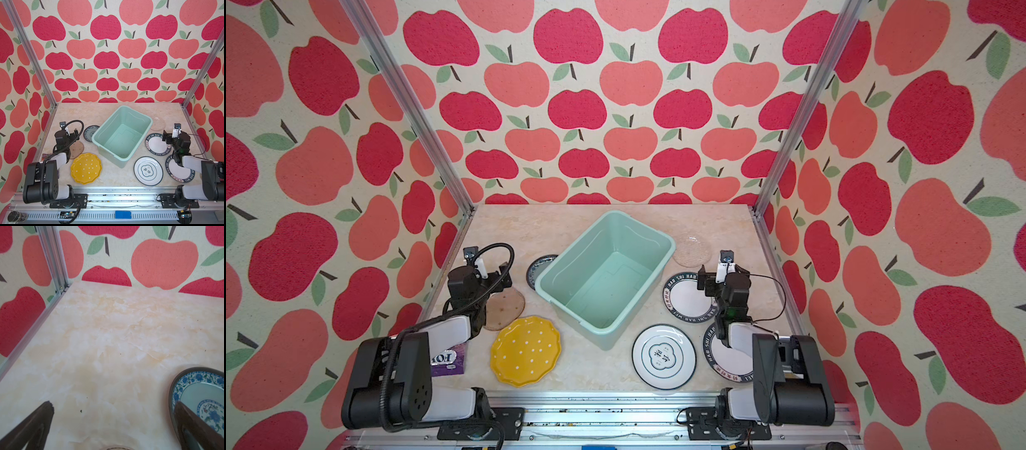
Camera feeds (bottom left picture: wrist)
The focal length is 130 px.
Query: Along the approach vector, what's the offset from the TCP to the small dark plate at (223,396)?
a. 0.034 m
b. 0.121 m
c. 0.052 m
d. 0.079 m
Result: d. 0.079 m
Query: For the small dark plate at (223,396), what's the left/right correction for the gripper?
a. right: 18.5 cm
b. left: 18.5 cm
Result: a. right: 18.5 cm
